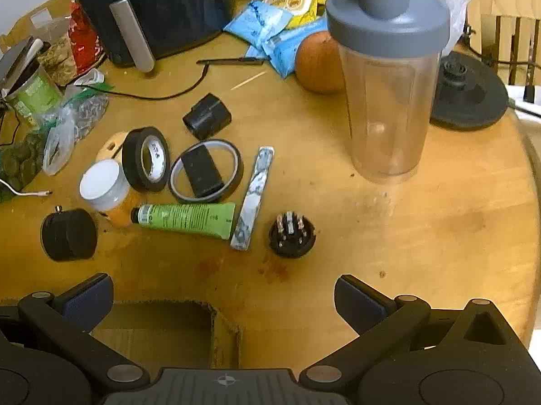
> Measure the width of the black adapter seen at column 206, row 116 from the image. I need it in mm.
about 52 mm
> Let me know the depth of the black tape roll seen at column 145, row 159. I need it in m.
about 0.361 m
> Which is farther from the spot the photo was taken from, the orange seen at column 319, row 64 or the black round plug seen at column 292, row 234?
the orange
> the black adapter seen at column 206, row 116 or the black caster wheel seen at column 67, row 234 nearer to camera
the black caster wheel
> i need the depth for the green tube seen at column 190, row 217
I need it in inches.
about 13.0 in
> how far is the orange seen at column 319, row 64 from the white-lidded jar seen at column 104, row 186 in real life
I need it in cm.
about 27.8 cm
